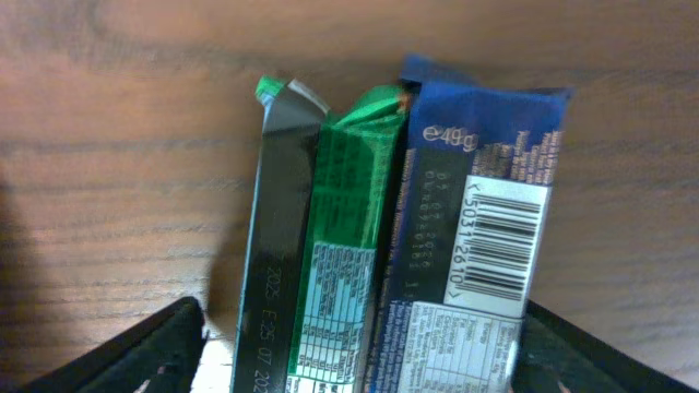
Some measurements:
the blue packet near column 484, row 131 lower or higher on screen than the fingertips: Higher.
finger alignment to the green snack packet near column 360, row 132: Right 0.003 m, up 0.053 m.
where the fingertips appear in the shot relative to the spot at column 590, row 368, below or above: Above.
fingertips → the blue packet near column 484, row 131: 0.061 m.
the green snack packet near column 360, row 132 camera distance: 0.070 m.
